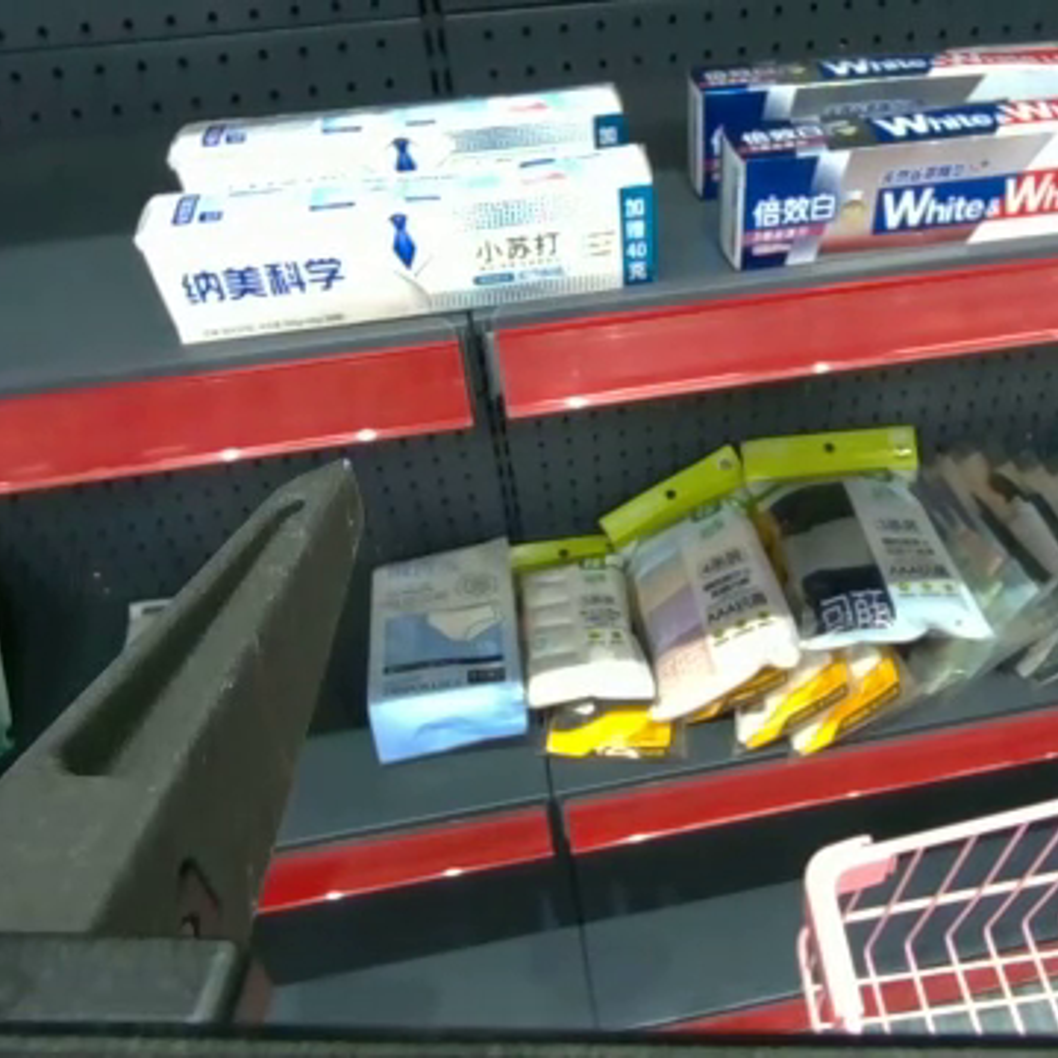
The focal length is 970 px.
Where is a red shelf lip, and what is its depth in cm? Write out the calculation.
Location: (727, 342)
Edges: (1043, 259), (1054, 340)
Size in pixels = sqrt((1054 - 1043)**2 + (340 - 259)**2) = 82 px
Actual size ~ 3.9 cm
Depth = focal length * actual size / size in pixels = 970 * 3.9 / 82 = 46.1 cm
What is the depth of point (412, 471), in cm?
81.9
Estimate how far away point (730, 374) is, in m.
0.447
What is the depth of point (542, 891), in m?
0.999
